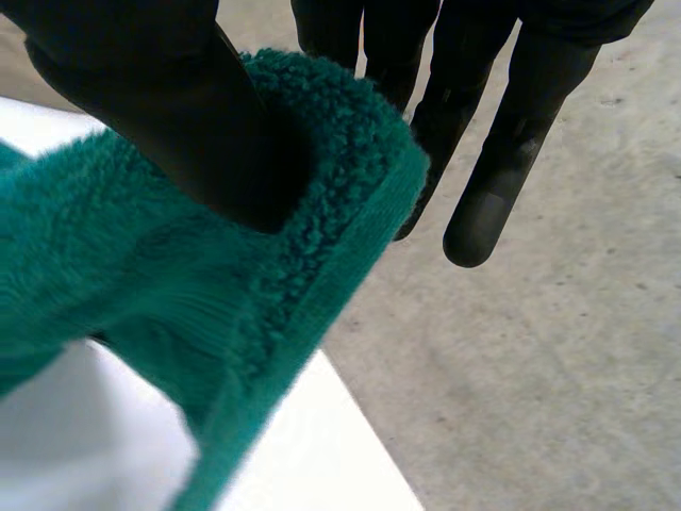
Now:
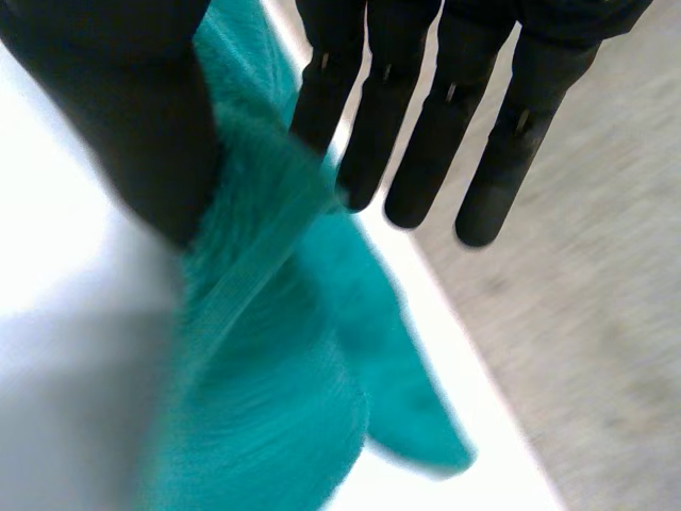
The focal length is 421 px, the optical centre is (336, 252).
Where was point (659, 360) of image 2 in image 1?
[462, 372]
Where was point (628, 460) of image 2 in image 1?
[450, 447]
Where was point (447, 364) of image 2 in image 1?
[307, 401]
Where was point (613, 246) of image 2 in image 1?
[427, 290]
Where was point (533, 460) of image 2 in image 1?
[389, 457]
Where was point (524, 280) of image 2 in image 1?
[370, 319]
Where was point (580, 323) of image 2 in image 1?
[411, 349]
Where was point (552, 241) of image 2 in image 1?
[387, 288]
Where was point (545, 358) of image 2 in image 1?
[390, 378]
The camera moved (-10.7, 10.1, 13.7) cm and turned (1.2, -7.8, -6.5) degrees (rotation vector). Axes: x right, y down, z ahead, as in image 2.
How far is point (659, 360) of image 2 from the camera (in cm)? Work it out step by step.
In image 1: (462, 372)
Lens distortion: small
Corrected for the turn = (462, 372) rotated by (-1.2, 7.8, 6.5) degrees = (512, 406)
Disparity in x = 512 - 659 = -147 px
Pixels from centre = 512 - 336 = 176 px
Depth = (focal length * move right - pixels from centre * move ahead) / disparity = (421 * (-10.7) - 176 * 13.7) / (-147) = (-4504.7 - 2411.2) / (-147) = -6915.9 / (-147) = 47.0 cm
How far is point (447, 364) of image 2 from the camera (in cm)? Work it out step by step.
In image 1: (307, 401)
Lens distortion: small
Corrected for the turn = (307, 401) rotated by (-1.2, 7.8, 6.5) degrees = (347, 410)
Disparity in x = 347 - 447 = -100 px
Pixels from centre = 347 - 336 = 11 px
Depth = (focal length * move right - pixels from centre * move ahead) / disparity = (421 * (-10.7) - 11 * 13.7) / (-100) = (-4504.7 - 150.7) / (-100) = -4655.4 / (-100) = 46.6 cm
